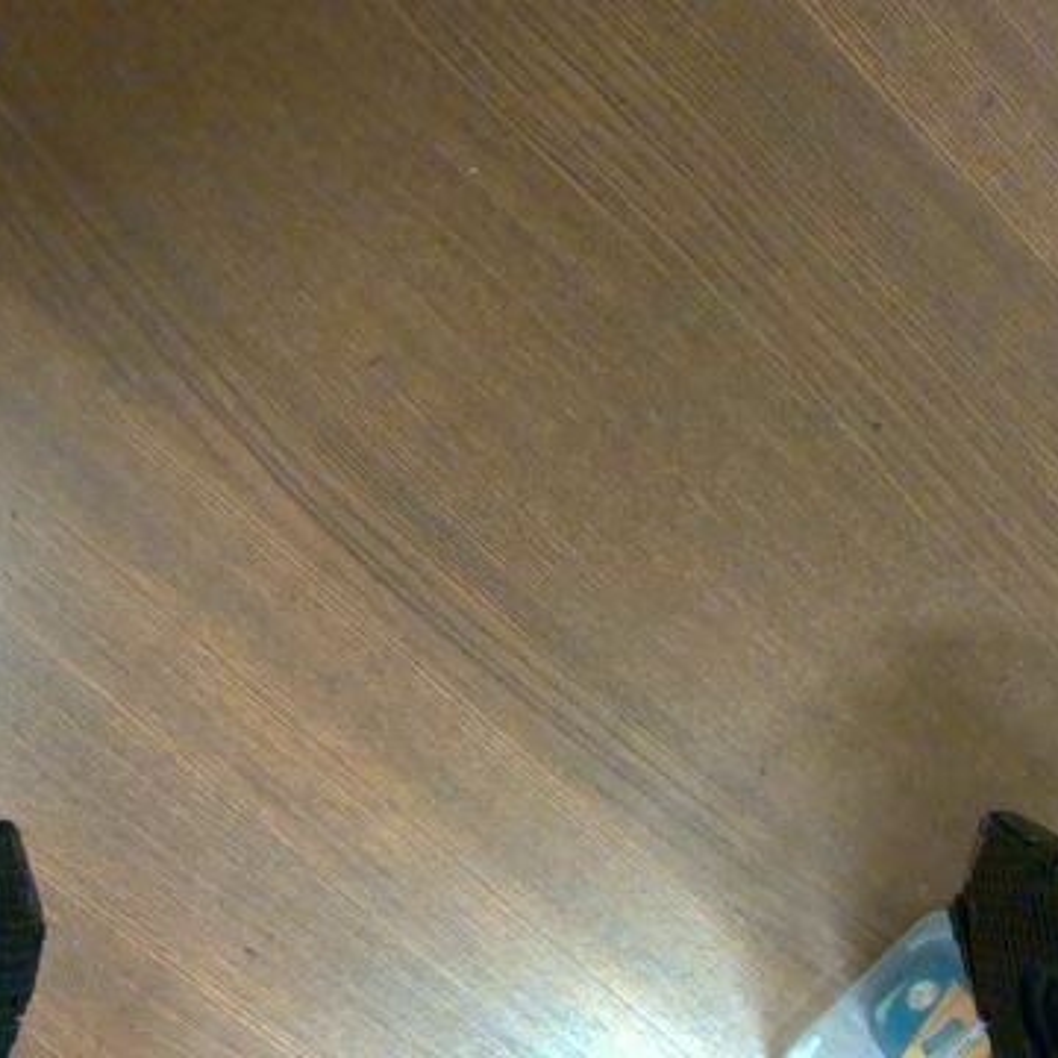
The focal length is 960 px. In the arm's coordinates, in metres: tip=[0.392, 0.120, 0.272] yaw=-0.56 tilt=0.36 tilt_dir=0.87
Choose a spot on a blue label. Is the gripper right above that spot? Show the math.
Blue label: pixel (903, 1009)
Where the gripper would land: (465, 545)
Error right in the picture ≈ 0.179 m
Error up in the picture ≈ -0.185 m
Picture right, in the arm's axes = (cos(yaw), sin(yaw)) = (cos(-0.56), sin(-0.56)) = (0.847, -0.531)
Picture up, in the arm's axes = (-sin(yaw), cos(yaw)) = (0.531, 0.847)
Move = error right * picture right + error up * picture up = 0.179 * (0.847, -0.531) + (-0.185) * (0.531, 0.847) = (0.053, -0.252) m
Goal = tip + move = (0.392, 0.120) + (0.053, -0.252) = (0.445, -0.132) m
Length of the move = sqrt(0.053^2 + (-0.252)^2) = 0.258 m
Lined up (within 0.02 m)? 0.258 >= 0.02, so no
